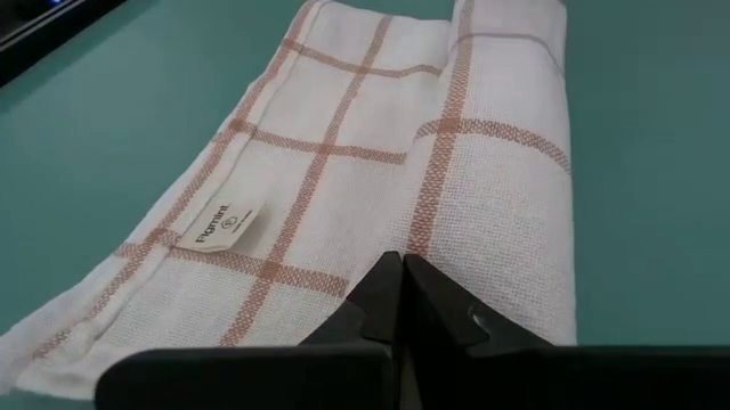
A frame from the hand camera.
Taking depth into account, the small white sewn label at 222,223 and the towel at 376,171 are seven centimetres apart.
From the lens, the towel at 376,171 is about sixteen centimetres away.
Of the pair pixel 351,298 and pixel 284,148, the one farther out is pixel 284,148.
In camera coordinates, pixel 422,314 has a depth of eight centimetres.
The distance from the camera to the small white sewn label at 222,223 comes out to fifteen centimetres.
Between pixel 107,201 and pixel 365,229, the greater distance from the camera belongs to pixel 107,201.
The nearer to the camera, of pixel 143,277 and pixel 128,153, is pixel 143,277.
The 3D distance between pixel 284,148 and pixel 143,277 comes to eight centimetres.
